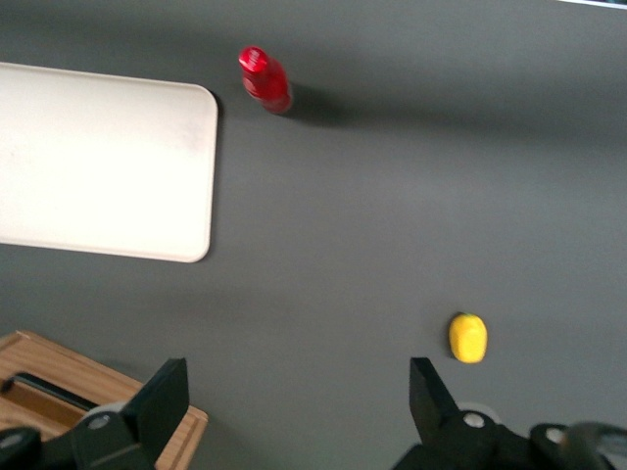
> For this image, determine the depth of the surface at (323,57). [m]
0.549
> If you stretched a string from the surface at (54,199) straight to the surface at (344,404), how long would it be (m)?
0.571
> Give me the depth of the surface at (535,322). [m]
0.619
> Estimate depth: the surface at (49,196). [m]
0.577
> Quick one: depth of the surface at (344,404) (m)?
0.638
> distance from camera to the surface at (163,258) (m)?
0.592
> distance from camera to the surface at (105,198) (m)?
0.578
